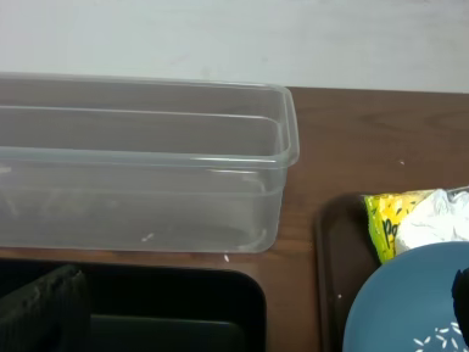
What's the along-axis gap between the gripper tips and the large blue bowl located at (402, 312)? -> 11.3 cm
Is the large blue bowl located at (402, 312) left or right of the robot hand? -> Right
